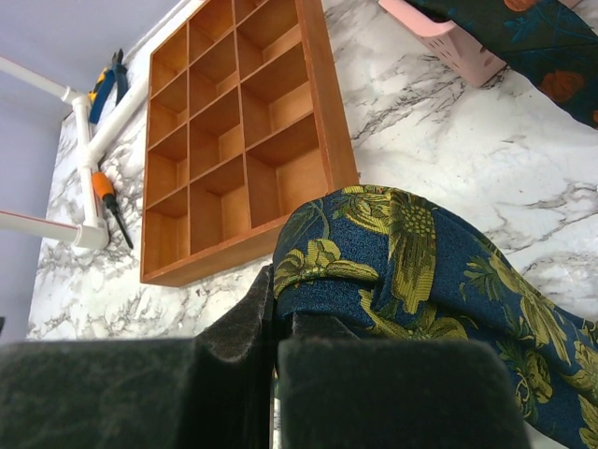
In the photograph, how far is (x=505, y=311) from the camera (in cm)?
12.2

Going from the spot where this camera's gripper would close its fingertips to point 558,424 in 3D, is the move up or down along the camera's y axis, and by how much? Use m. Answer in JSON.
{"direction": "down", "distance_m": 0.071}

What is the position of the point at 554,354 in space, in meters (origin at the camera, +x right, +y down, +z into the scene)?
(0.100, 0.050, 0.144)

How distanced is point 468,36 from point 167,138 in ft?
1.16

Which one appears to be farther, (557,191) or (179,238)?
(179,238)

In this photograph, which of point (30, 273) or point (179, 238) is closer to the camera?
point (179, 238)

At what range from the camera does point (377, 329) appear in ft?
0.32

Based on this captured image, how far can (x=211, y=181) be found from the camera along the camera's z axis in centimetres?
39.4

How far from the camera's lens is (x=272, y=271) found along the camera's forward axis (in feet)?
0.44

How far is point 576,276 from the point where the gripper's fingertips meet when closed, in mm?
182

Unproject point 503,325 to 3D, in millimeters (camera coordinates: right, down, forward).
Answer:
(67, 33, 121)

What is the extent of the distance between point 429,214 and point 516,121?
0.618 feet

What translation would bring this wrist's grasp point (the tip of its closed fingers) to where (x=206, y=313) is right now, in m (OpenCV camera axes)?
(-0.099, 0.076, 0.253)

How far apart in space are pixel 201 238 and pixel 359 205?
0.29m

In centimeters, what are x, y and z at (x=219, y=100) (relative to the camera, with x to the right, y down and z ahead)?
(-9.1, -13.8, 40.0)

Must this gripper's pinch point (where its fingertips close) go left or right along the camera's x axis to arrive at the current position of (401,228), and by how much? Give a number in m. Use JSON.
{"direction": "right", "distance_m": 0.036}

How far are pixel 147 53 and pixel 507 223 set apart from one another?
26.58 inches

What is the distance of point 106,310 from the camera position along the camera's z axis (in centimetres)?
53.5

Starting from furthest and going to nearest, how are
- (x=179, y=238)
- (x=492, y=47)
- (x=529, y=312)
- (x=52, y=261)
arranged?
(x=52, y=261)
(x=179, y=238)
(x=492, y=47)
(x=529, y=312)

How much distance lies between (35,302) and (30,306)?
0.02 meters

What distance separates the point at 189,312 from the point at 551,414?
13.92 inches

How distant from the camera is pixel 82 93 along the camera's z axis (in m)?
0.77

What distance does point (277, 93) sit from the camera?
0.40 meters

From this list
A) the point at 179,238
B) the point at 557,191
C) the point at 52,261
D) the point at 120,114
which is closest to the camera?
the point at 557,191

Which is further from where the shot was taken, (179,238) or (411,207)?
(179,238)

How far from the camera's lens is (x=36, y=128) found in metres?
0.86

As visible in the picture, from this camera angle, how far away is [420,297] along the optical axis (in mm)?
107
